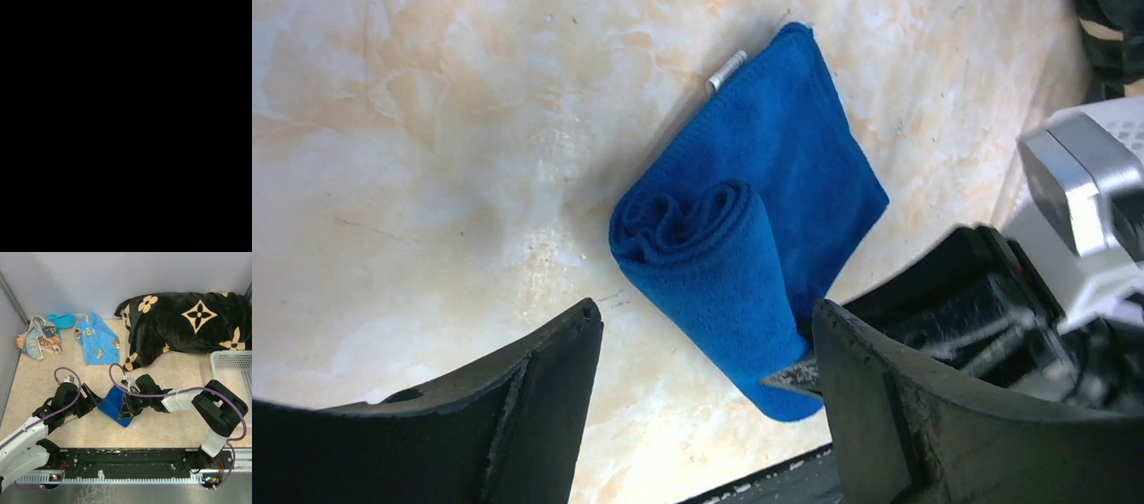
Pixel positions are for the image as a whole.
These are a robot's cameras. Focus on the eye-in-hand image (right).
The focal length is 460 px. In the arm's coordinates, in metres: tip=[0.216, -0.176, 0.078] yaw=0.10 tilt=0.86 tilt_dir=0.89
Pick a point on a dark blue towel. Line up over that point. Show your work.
Dark blue towel: pixel (746, 241)
Where the gripper would land: (639, 276)
Offset right in the picture ≈ 0.033 m
Offset up in the picture ≈ 0.015 m
Picture right, in the arm's axes = (cos(yaw), sin(yaw)) = (cos(0.10), sin(0.10)) = (0.995, 0.100)
Picture up, in the arm's axes = (-sin(yaw), cos(yaw)) = (-0.100, 0.995)
Move = offset right × picture right + offset up × picture up = 0.033 × (0.995, 0.100) + 0.015 × (-0.100, 0.995) = (0.031, 0.018) m
Goal = tip + move = (0.216, -0.176) + (0.031, 0.018) = (0.247, -0.158) m
Distance to move = √(0.031² + 0.018²) = 0.036 m
Lined up already (within 0.02 m)? 0.036 ≥ 0.02, so no
